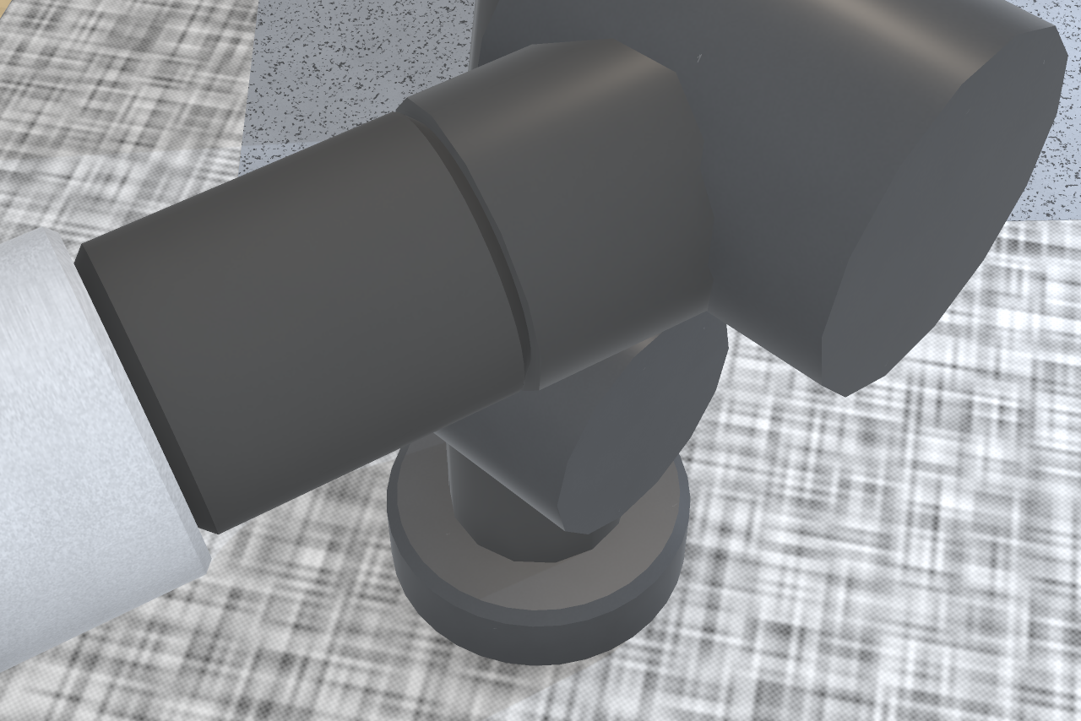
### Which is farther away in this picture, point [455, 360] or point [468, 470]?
Point [468, 470]

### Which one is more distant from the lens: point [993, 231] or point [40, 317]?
Point [993, 231]

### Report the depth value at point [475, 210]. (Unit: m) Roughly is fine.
0.31 meters

